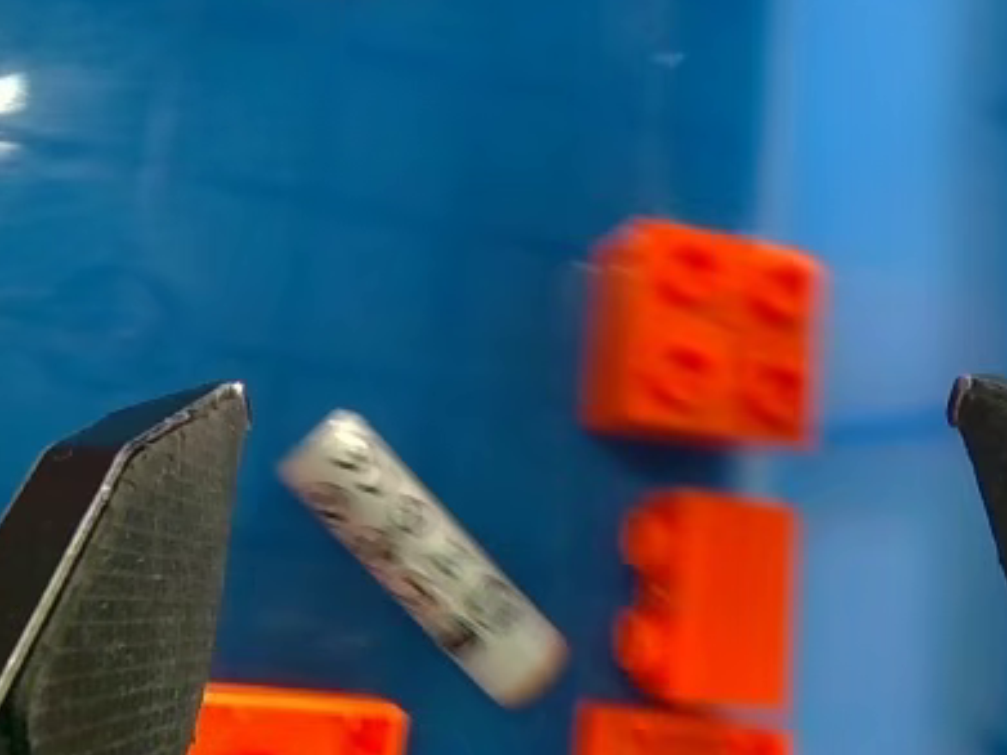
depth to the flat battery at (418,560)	5.5 in
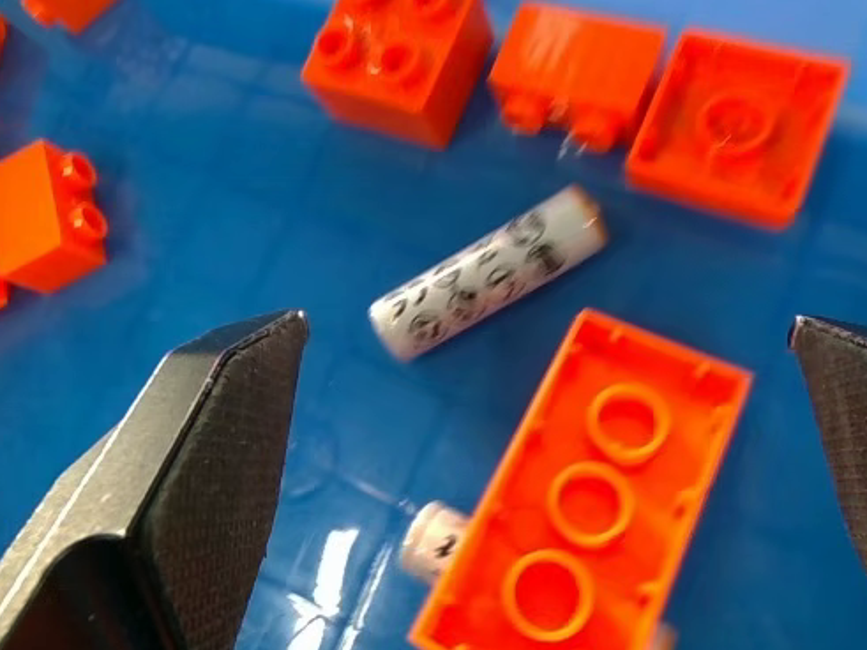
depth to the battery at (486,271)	5.4 in
